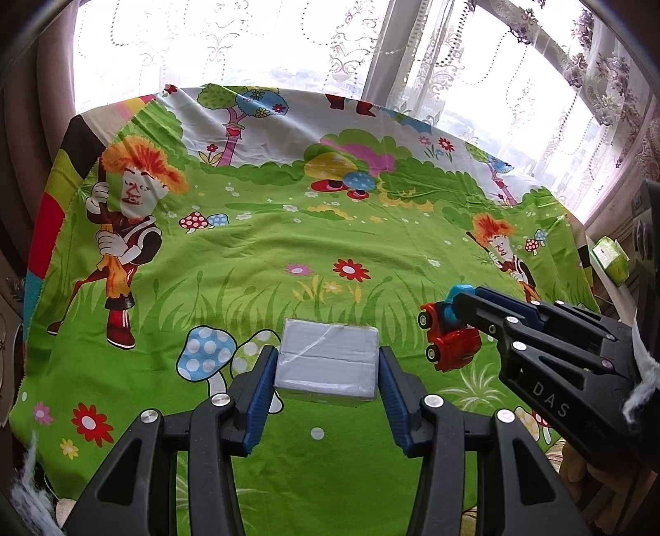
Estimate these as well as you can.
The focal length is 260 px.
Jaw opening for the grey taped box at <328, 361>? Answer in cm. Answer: 4.3 centimeters
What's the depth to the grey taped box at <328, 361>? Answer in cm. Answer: 10.5 centimeters
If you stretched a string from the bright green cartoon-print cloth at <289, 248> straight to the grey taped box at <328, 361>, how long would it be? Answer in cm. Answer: 19.3 centimeters
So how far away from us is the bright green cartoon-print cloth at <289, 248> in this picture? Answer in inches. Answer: 11.0 inches
